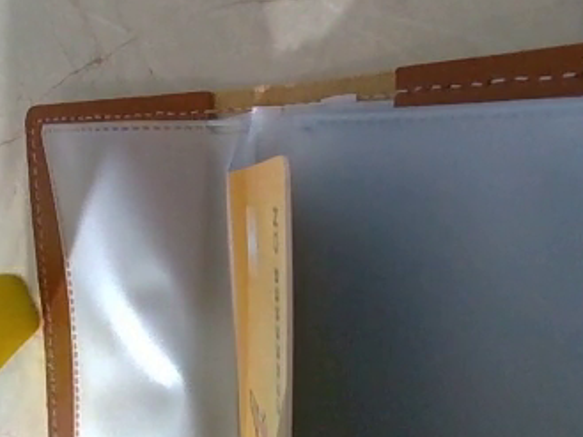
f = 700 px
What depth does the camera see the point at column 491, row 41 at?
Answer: ~95 millimeters
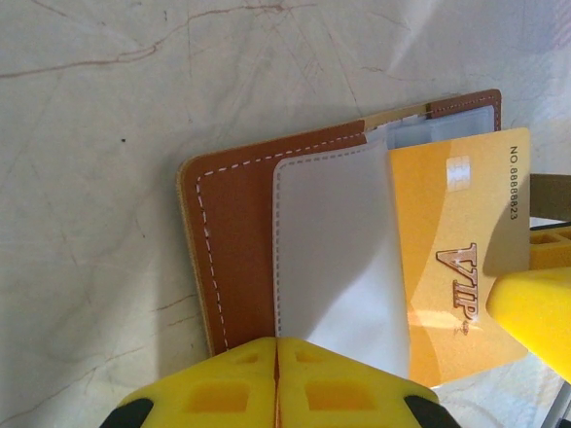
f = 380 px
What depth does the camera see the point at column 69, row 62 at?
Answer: ~62 millimeters
